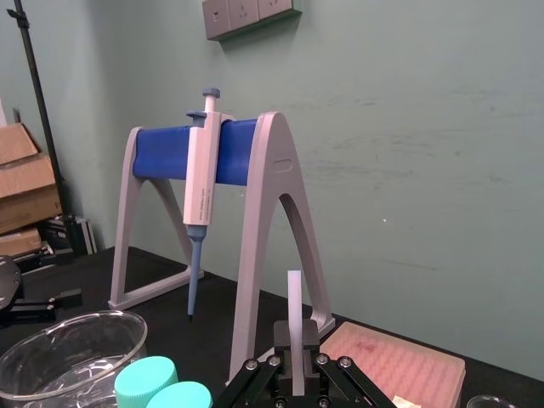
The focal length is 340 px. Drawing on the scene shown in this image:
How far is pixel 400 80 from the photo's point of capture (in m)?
0.599

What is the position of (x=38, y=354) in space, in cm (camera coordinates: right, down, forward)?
(-17.8, 10.9, 25.0)

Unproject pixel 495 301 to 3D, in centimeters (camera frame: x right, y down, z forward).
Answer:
(39.1, 16.3, 58.8)

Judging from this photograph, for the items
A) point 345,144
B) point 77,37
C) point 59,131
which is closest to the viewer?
point 345,144

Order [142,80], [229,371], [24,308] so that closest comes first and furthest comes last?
[24,308]
[229,371]
[142,80]

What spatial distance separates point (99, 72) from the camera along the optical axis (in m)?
1.250

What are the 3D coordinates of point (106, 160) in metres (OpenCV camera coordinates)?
(-0.701, -0.204, 1.383)

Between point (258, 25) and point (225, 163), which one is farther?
point (258, 25)

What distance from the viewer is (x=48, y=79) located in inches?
60.99

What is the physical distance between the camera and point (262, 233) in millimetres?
319

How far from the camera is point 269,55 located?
75.9 cm

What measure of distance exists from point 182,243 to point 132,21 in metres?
0.843

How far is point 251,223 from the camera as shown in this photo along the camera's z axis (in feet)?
1.046

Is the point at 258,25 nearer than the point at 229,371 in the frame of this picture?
No

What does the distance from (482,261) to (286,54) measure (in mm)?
570

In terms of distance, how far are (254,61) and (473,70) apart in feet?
1.536

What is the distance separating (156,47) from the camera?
39.51 inches

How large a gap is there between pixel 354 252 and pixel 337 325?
0.327 meters

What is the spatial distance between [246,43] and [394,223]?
536 millimetres

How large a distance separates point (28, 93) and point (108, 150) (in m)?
0.887

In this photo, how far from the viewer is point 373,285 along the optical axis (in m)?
0.733

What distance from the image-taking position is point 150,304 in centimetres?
52.9

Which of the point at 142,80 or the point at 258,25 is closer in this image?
the point at 258,25
